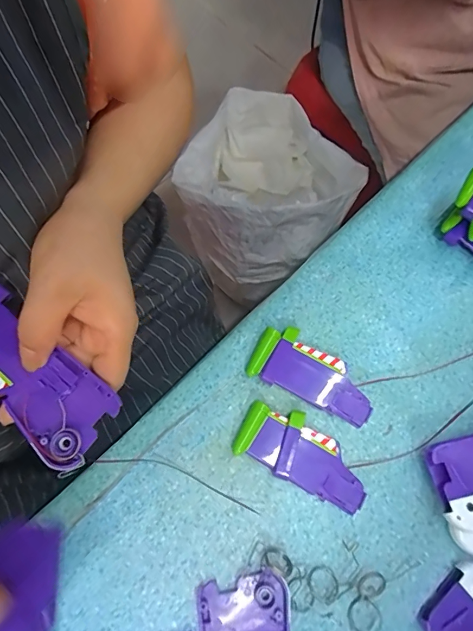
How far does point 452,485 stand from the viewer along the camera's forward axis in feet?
0.832

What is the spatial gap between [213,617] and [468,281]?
0.302 metres

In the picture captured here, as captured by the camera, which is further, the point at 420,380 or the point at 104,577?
the point at 420,380

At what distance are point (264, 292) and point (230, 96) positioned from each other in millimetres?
407

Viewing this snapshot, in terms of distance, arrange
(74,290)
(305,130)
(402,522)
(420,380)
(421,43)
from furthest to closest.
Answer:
(305,130)
(421,43)
(420,380)
(402,522)
(74,290)

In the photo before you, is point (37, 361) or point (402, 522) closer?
point (37, 361)

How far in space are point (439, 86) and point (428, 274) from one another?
43.7 centimetres

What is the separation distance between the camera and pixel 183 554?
253 mm

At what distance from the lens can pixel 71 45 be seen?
222mm

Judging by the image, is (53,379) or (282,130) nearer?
(53,379)

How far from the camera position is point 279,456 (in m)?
0.267

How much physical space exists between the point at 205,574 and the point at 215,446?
75 mm

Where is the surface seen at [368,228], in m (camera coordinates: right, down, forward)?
(0.112, -0.074, 0.345)

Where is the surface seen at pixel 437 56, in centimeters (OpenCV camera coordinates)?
(30.0, -38.7, 61.0)

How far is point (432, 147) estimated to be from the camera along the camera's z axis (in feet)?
1.273

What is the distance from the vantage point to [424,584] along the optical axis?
25.3 cm

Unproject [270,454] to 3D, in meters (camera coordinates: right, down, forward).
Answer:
(0.023, 0.092, 0.269)

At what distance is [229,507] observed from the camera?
10.38 inches

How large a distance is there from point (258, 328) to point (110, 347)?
0.113 m

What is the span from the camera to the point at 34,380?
24.4 cm

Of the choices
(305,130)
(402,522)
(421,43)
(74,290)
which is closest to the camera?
(74,290)

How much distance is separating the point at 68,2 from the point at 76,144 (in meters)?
0.072

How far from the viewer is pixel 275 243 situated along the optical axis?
76.5 cm
